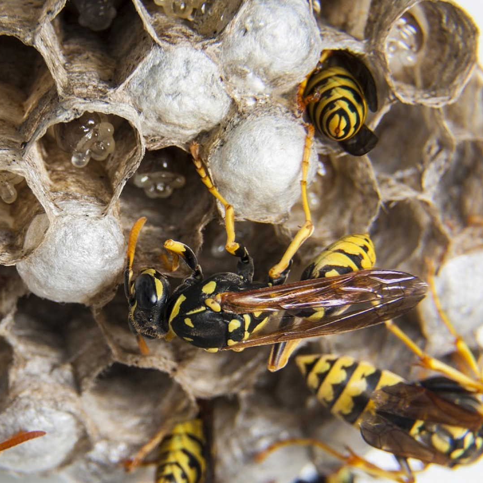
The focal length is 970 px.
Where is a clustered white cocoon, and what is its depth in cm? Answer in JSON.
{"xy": [261, 167], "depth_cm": 4.9}
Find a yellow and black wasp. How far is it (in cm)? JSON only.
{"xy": [253, 301], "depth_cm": 5.1}
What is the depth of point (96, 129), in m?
0.050
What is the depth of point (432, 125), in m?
0.056
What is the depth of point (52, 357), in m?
0.058
